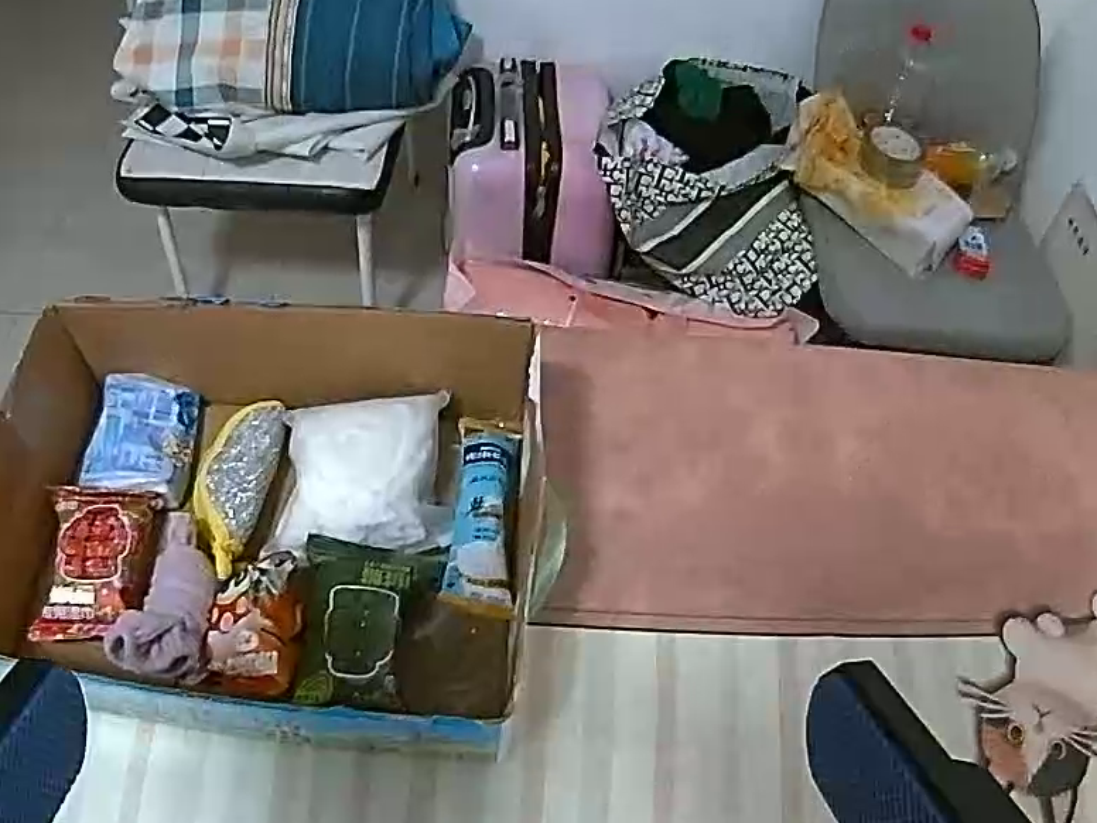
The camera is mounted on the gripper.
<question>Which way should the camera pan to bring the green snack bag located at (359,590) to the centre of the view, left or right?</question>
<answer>left</answer>
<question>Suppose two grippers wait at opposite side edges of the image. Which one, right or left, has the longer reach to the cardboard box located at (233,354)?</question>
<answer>right</answer>
